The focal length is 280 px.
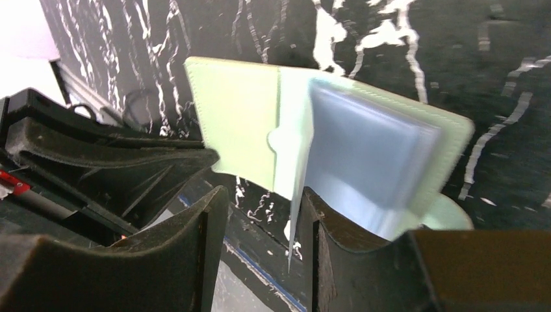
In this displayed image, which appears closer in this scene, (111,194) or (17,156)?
(17,156)

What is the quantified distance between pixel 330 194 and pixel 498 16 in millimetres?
114

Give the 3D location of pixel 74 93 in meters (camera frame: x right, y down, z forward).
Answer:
(-0.409, -0.133, 0.565)

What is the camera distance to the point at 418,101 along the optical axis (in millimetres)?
131

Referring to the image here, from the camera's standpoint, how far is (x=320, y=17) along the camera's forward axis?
147 millimetres

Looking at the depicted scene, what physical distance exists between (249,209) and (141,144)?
4.78 inches

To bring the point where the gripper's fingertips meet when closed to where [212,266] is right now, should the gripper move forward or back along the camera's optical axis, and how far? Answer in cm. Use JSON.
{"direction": "back", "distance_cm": 3.9}

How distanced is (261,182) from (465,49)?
15.6 cm

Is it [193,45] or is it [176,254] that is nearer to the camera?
[176,254]

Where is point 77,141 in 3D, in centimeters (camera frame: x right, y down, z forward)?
(-11.3, -1.0, 15.8)

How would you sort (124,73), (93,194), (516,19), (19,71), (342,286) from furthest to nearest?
(19,71) → (124,73) → (93,194) → (516,19) → (342,286)

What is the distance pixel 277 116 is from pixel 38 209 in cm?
14.1

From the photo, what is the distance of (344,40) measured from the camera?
0.143 m

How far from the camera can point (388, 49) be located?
0.428ft

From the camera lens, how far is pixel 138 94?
1.143 ft

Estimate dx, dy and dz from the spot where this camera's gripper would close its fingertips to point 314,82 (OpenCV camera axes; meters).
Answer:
(0.029, -0.059, 0.005)

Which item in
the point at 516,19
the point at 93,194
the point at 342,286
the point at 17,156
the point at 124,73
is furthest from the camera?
the point at 124,73

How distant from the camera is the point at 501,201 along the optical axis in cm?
12.3

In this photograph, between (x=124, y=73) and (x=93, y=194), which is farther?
(x=124, y=73)

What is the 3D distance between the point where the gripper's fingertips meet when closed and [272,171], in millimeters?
61

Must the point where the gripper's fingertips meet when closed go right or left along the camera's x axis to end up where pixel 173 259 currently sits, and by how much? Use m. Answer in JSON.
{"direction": "left", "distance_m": 0.017}

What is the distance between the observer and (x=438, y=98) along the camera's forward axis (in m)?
0.124

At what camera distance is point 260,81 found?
0.542ft

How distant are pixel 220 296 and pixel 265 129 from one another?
1.174 ft

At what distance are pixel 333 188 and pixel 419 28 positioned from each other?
0.307 feet

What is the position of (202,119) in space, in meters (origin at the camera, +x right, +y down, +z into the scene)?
(-0.053, -0.028, 0.201)

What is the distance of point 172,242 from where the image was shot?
7.2 cm
